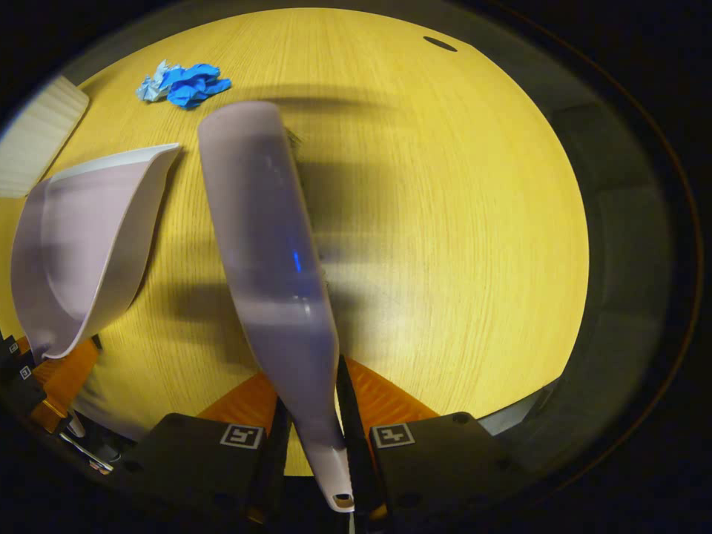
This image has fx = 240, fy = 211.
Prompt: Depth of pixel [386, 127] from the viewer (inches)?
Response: ~6 inches

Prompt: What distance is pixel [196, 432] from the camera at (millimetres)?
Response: ~48 millimetres

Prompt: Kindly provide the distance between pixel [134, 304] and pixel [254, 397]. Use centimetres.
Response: ~14 centimetres

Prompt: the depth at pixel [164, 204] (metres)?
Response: ~0.12 metres

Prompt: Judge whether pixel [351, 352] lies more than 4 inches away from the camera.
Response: yep

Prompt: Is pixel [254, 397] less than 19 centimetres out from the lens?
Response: yep

